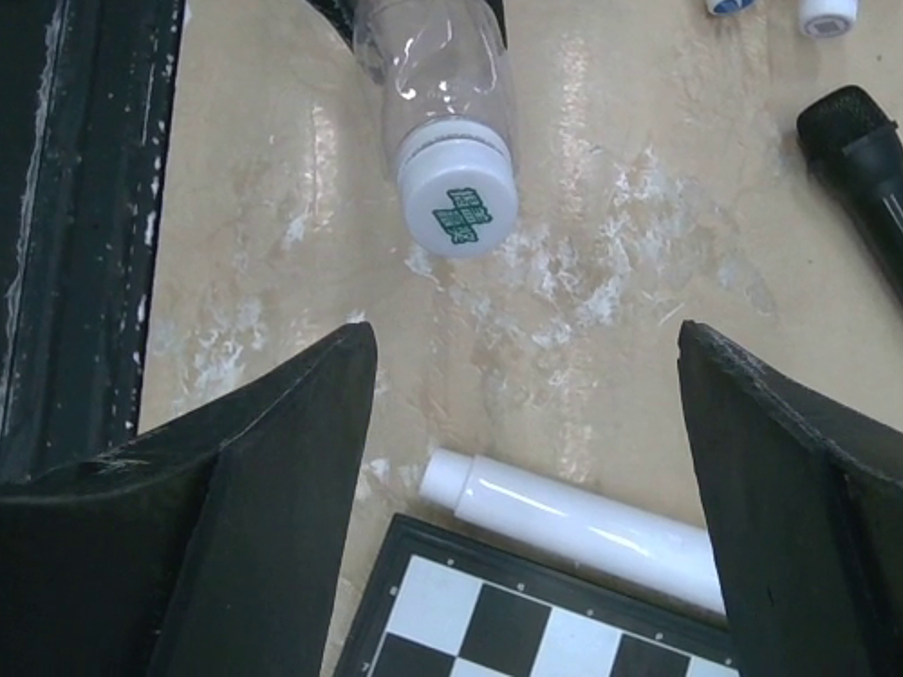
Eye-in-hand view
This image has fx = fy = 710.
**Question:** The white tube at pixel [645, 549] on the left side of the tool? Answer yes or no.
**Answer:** No

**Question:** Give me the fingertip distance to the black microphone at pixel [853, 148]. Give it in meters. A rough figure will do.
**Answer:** 0.29 m

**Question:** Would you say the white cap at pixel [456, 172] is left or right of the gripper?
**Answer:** Left

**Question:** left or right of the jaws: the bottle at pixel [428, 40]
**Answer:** Left

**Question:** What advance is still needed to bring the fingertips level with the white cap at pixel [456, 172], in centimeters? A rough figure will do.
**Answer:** 4 cm

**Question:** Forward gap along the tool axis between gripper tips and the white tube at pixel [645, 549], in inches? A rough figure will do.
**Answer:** 1 in

